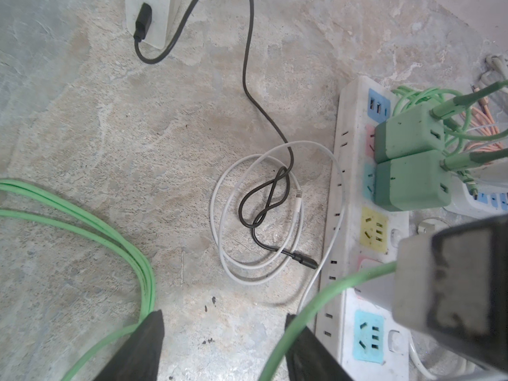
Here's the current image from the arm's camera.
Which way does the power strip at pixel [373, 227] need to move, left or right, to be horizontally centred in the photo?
Left
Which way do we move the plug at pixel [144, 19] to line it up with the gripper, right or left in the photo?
Right
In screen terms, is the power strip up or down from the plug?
Down
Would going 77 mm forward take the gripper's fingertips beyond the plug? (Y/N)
N
